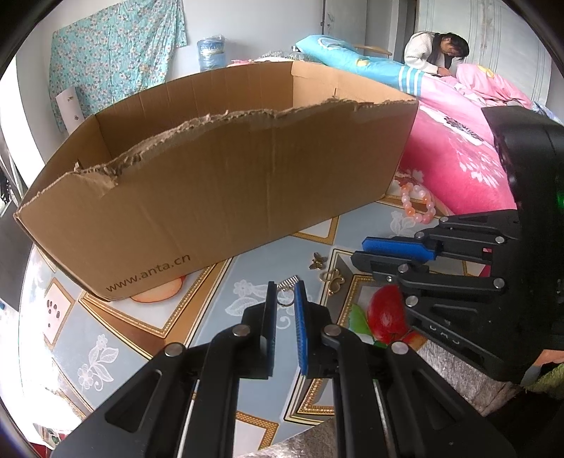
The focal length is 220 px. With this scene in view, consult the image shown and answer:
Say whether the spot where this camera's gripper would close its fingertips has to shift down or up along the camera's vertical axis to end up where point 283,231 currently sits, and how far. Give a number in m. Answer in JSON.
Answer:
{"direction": "up", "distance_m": 0.039}

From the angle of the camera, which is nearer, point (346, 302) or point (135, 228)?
point (135, 228)

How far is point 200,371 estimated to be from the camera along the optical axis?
0.07 m

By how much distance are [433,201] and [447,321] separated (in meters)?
0.19

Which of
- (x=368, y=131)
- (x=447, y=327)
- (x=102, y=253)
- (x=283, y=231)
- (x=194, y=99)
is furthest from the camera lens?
(x=194, y=99)

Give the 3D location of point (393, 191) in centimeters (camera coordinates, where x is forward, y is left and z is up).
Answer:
(22.3, -12.9, 5.3)

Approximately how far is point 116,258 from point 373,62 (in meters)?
0.83

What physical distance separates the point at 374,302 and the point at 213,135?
0.482 feet

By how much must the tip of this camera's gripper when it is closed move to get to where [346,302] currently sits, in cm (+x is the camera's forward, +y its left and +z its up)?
(1.5, -4.6, -1.2)

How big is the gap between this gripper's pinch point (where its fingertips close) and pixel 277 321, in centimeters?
2.3

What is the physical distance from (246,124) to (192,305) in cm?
12.5

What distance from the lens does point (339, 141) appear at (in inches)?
4.96

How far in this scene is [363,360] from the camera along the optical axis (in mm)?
63

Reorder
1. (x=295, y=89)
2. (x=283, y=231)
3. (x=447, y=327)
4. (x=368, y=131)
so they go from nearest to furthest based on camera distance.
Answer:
(x=447, y=327) < (x=368, y=131) < (x=283, y=231) < (x=295, y=89)

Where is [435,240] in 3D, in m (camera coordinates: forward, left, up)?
(0.110, -0.095, -0.002)

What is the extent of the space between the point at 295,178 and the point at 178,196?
0.07 metres

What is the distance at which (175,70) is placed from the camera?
138.2 centimetres

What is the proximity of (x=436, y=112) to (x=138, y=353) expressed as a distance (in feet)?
2.41

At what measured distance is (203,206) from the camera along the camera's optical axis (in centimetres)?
11.7

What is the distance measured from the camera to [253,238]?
0.535ft

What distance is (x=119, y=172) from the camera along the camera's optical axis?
7.4 cm

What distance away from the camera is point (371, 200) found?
0.674 ft

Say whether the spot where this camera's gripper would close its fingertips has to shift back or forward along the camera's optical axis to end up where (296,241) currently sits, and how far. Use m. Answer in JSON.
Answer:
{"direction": "forward", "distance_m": 0.049}

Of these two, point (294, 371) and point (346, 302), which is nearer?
point (294, 371)

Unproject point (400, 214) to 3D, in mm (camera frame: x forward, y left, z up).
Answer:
(201, -124, 24)

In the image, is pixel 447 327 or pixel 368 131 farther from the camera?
pixel 368 131

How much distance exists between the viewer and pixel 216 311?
141 millimetres
